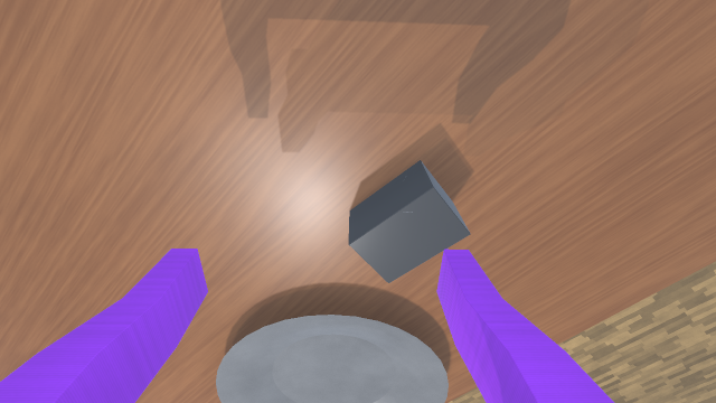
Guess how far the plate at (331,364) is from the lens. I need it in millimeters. 269 millimeters.
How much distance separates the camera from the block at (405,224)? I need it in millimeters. 164 millimeters.
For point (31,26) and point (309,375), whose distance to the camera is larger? Point (309,375).
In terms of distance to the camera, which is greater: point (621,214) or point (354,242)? Point (621,214).
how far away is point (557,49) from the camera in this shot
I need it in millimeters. 159 millimeters.
